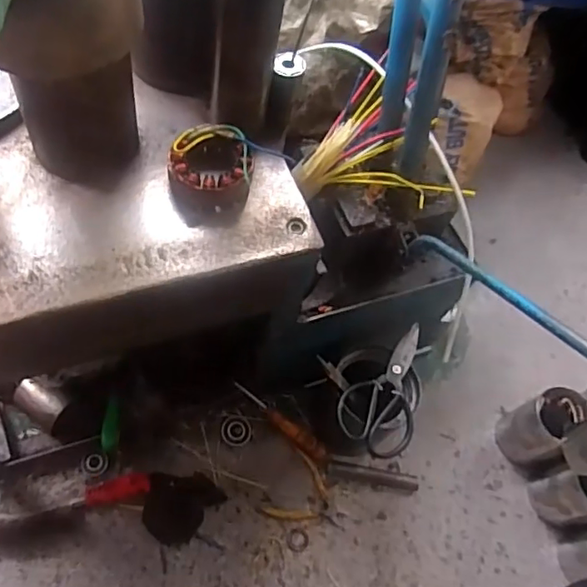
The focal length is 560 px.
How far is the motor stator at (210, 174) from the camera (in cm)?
57.5
